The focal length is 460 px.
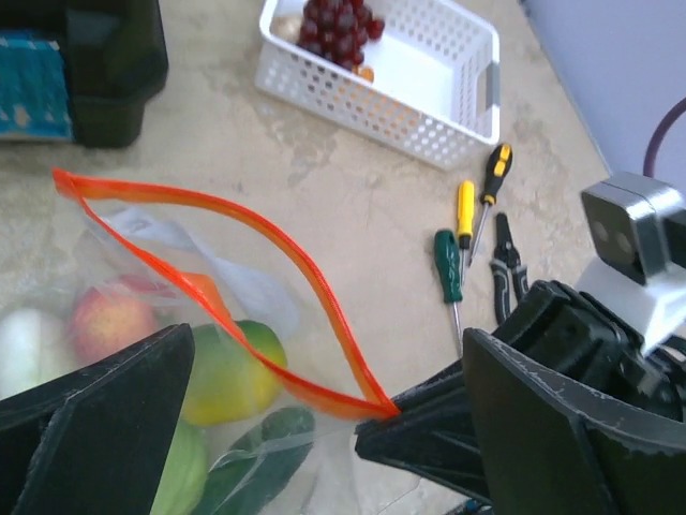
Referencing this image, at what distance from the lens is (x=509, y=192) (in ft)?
2.124

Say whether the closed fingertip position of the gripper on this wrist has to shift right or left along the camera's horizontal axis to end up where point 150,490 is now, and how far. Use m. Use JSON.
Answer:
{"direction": "left", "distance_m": 0.043}

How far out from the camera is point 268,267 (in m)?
0.458

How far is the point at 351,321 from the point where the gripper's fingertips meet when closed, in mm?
328

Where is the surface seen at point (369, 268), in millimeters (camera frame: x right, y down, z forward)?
(29, 12, 506)

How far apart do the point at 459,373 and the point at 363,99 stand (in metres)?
0.367

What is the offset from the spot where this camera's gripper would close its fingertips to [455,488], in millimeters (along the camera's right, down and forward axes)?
(59, 85, 70)

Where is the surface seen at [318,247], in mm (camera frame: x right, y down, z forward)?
(-25, -11, 490)

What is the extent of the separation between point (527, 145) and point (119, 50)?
0.585 metres

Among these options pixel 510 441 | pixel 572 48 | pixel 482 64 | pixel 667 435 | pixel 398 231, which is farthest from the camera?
pixel 572 48

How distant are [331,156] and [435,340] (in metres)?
0.241

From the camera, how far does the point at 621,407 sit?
86mm

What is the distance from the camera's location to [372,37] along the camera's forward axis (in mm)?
618

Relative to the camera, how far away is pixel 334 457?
0.418 meters

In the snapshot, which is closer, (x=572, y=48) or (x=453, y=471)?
(x=453, y=471)

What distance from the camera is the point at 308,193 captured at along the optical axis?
0.509 meters

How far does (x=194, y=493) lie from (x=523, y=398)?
24.9 cm

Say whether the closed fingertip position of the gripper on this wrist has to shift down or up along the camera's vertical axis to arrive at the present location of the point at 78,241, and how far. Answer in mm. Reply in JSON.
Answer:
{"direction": "up", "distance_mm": 38}

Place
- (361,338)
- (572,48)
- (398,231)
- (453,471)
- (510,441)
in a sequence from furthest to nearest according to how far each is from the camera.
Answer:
(572,48), (398,231), (361,338), (453,471), (510,441)

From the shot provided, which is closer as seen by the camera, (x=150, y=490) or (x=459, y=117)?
(x=150, y=490)

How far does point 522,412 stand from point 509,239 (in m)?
0.539

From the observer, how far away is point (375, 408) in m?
0.227

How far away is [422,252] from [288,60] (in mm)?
257

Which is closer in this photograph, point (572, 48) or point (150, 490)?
point (150, 490)

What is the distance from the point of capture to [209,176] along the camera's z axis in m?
0.468

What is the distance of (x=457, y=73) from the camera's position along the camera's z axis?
26.40 inches

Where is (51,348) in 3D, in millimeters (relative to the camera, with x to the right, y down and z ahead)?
(-226, 70, 359)
